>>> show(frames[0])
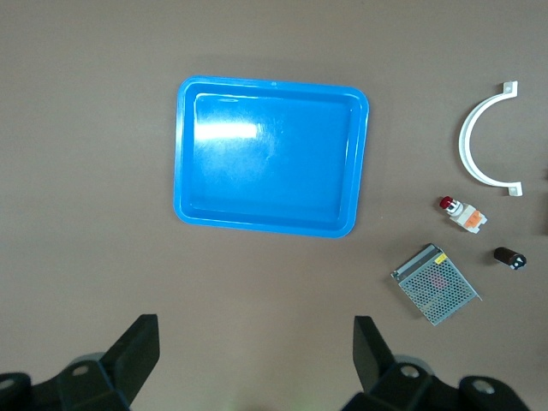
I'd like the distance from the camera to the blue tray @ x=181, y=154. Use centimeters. 60.1 cm.
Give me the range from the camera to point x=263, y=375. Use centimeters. 69.1 cm.
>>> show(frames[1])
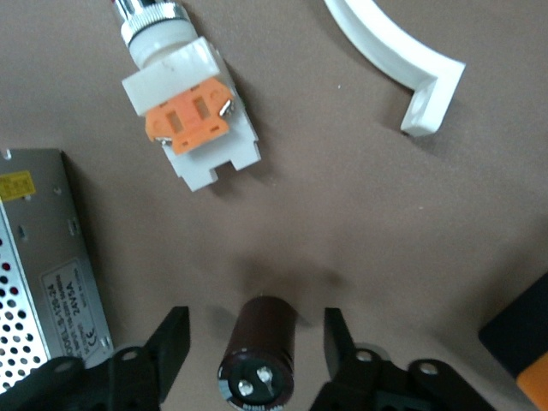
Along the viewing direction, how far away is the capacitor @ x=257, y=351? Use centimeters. 12.0 cm.
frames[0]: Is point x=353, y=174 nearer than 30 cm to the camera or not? No.
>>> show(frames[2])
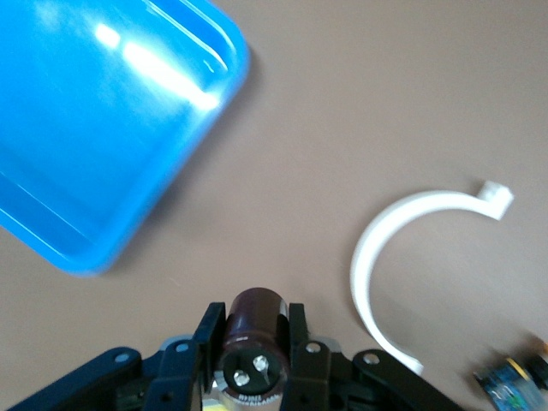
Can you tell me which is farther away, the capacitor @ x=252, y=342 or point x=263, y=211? Point x=263, y=211.
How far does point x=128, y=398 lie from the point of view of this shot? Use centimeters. 10.4 cm.
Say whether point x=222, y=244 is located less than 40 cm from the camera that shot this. Yes.
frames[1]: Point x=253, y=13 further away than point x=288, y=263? No.
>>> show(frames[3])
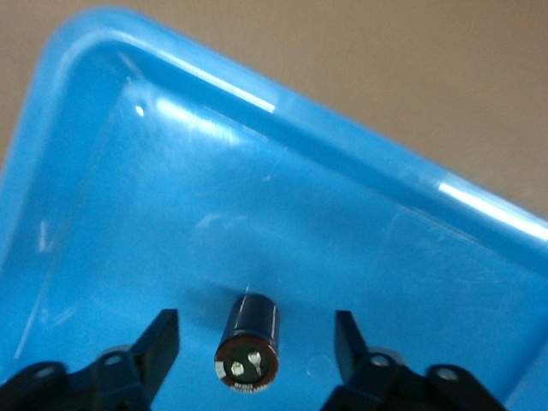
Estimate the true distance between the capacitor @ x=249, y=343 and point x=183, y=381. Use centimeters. 8.4 cm.
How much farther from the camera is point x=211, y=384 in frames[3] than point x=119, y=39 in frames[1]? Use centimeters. 6.4 cm.
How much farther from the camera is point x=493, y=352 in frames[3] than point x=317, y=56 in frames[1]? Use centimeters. 6.1 cm.
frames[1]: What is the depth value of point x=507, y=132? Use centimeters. 14.1 cm.
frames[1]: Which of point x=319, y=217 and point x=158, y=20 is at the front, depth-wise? Point x=158, y=20.
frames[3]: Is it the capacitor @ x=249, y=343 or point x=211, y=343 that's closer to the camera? The capacitor @ x=249, y=343.
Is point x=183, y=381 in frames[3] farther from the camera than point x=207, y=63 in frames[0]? No.
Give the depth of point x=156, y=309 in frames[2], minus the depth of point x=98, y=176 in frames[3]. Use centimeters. 14.3 cm.
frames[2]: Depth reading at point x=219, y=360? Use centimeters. 13.1 cm.
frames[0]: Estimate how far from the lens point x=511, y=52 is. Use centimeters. 56.6 cm.
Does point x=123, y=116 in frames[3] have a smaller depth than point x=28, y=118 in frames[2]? Yes.
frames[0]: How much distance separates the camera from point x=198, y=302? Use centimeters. 67.1 cm.
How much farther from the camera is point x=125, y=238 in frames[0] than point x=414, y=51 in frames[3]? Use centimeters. 48.2 cm.
